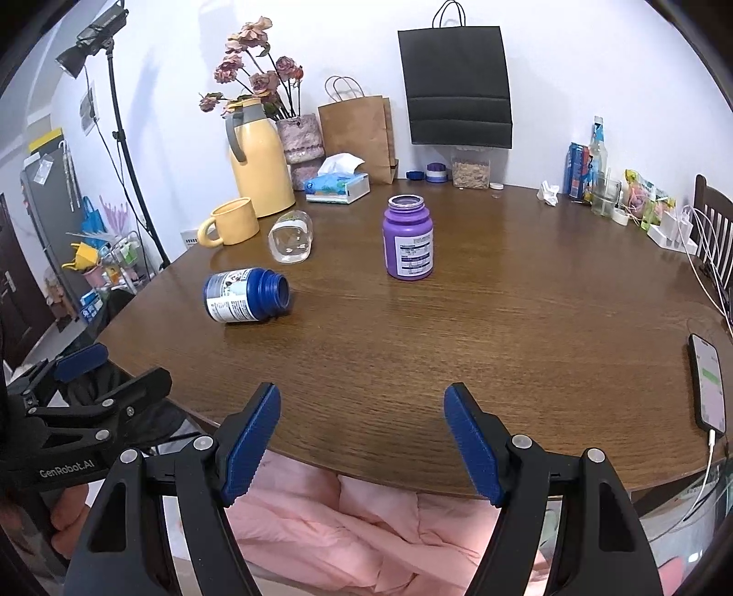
How far is the purple bottle from where the picture was taken? -> Depth: 315 mm.
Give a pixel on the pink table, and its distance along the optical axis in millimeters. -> I don't see the pink table anywhere in the frame.
Point to the brown wooden table. -> (504, 330)
Give a pixel on the yellow mug, and its distance along the optical axis in millimeters. -> (232, 223), 514 mm
Find a blue bottle and give the pixel. -> (245, 296)
